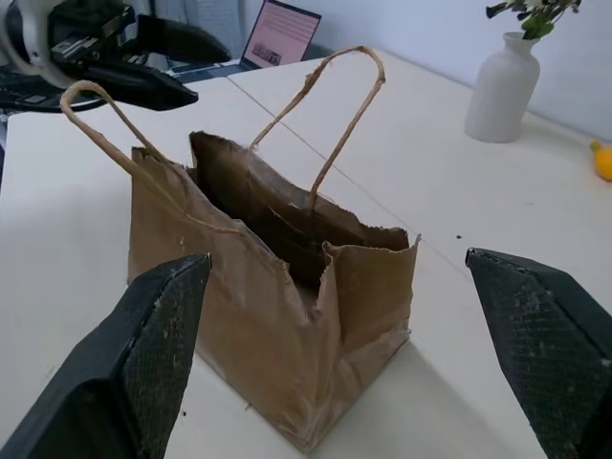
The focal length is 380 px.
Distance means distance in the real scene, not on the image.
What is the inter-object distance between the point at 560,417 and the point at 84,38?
30.3 cm

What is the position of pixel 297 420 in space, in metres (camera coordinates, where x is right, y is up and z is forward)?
(0.000, -0.110, 0.212)

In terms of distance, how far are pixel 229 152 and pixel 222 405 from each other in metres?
0.171

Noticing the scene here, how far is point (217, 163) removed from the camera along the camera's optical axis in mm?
263

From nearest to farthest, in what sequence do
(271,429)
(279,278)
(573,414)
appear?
(573,414), (279,278), (271,429)

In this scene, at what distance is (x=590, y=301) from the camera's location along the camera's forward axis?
67mm

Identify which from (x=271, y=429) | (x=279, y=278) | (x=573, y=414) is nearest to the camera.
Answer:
(x=573, y=414)

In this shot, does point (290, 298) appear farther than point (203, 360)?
No

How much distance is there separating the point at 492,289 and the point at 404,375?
8.01 inches

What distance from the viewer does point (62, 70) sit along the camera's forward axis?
246mm

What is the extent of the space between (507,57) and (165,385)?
0.585m

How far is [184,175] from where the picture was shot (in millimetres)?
204

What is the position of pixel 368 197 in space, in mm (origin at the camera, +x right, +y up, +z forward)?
(84, 34, 443)

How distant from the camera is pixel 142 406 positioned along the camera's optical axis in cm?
6.2

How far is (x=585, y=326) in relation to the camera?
0.204 ft

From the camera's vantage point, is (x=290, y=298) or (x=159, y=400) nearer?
(x=159, y=400)

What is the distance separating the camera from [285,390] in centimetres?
20.6

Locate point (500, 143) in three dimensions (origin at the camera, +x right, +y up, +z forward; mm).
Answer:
(301, 122, 553)

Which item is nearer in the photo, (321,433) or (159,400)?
(159,400)

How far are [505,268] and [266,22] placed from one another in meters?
1.338

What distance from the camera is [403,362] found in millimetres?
275

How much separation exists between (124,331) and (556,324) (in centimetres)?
7.6

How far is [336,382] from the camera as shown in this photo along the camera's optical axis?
0.688 feet
